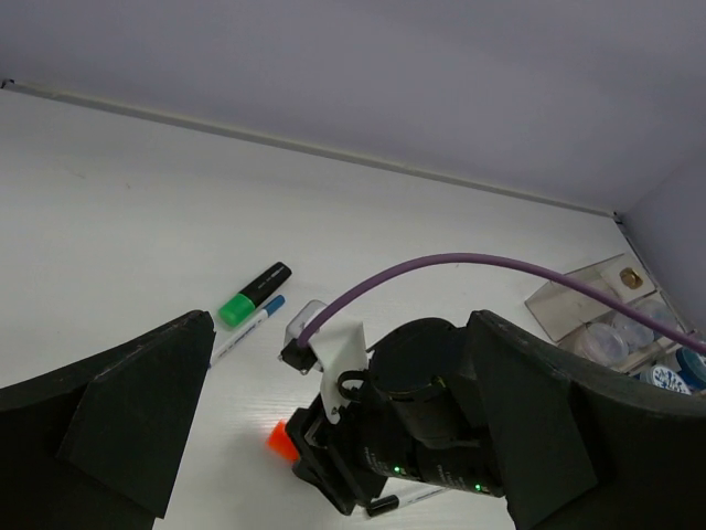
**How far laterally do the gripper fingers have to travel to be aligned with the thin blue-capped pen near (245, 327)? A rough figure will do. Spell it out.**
left: eleven centimetres

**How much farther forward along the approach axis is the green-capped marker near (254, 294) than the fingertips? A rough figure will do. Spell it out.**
twenty centimetres

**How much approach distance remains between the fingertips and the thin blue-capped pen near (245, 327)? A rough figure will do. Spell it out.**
sixteen centimetres

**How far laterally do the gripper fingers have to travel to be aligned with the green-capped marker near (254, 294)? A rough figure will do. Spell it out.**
left: eleven centimetres

